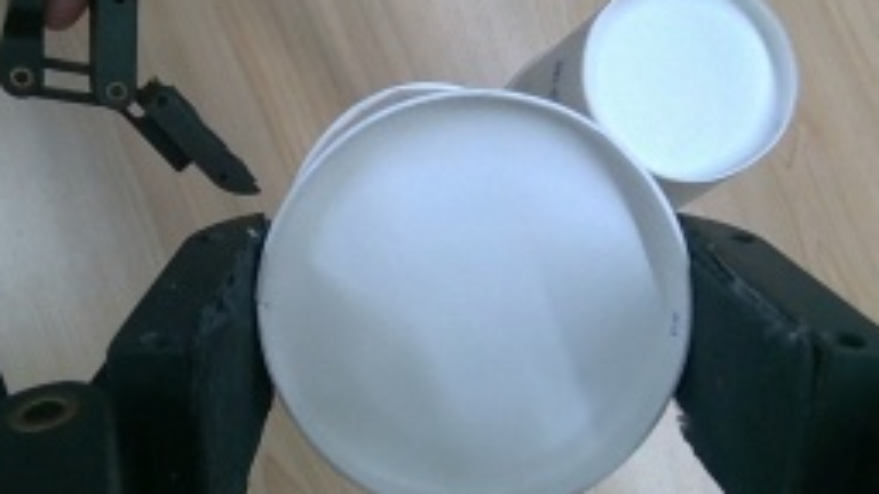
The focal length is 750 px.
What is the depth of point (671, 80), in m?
0.193
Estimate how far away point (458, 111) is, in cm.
9.1
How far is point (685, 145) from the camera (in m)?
0.191
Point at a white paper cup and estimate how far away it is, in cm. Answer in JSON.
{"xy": [671, 66], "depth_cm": 19.3}
